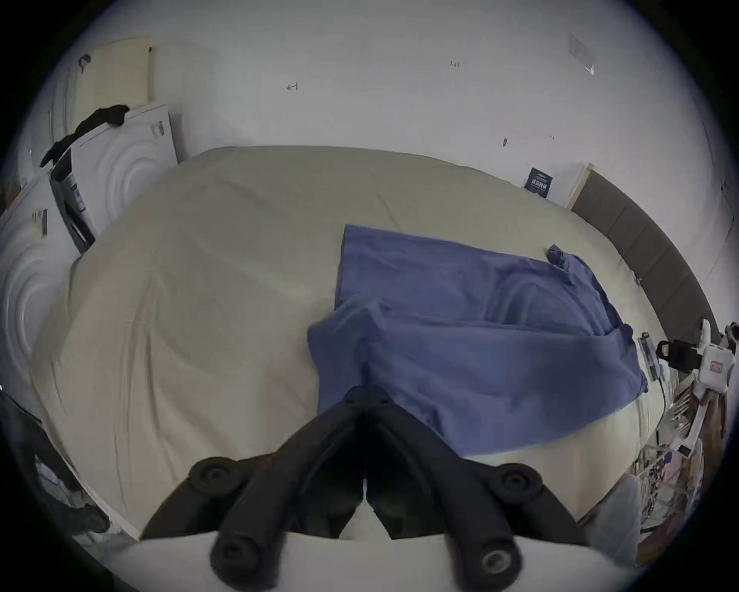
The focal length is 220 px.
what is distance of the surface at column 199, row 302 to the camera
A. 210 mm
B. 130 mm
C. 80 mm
A.
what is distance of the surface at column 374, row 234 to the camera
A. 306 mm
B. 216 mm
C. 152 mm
A.
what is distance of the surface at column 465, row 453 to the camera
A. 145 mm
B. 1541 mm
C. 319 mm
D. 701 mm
A.
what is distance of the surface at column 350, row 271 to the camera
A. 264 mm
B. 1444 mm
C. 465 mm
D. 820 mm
A.
